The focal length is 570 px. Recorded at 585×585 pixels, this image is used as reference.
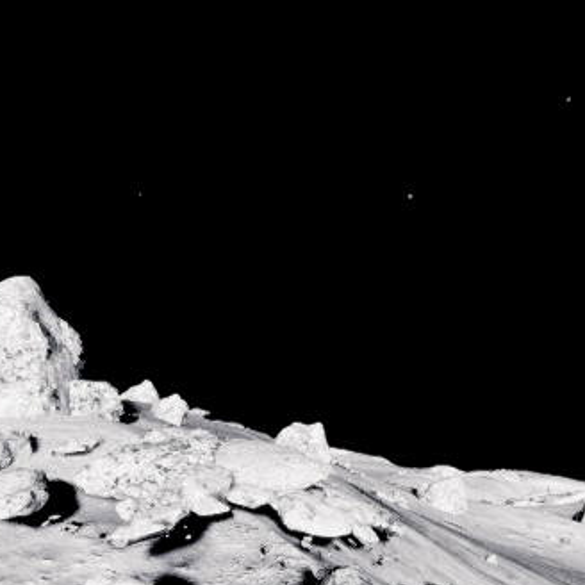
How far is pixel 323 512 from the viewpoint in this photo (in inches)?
252

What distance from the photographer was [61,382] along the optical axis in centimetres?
1059

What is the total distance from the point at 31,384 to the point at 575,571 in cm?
3116

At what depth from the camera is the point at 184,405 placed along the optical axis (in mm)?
10719

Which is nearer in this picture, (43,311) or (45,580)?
(45,580)

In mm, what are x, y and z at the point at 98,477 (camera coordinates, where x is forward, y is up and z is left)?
(6896, -2311, 2316)

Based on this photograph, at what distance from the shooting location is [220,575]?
5.44 m

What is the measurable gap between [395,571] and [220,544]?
12.9 ft

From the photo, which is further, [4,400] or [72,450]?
[4,400]

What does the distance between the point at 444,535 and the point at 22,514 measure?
1430cm

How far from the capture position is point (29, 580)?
5283mm

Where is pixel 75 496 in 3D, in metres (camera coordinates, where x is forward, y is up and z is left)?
(6.96, -2.57, 2.62)

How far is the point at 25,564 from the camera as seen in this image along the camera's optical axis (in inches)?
218

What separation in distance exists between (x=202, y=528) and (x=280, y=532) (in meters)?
1.00

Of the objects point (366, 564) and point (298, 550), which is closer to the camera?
point (298, 550)

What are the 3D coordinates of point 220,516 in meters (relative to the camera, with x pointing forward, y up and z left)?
(6.60, -2.74, 0.85)

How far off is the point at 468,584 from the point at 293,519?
586cm

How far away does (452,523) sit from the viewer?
3214 centimetres

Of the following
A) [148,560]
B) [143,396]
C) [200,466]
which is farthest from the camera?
[143,396]

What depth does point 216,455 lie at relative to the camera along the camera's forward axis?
7380 millimetres

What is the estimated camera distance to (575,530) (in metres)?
37.6

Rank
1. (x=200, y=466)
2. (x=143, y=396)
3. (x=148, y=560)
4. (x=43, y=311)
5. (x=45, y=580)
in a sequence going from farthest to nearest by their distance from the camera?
(x=143, y=396), (x=43, y=311), (x=200, y=466), (x=148, y=560), (x=45, y=580)

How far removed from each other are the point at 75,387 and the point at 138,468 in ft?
14.2
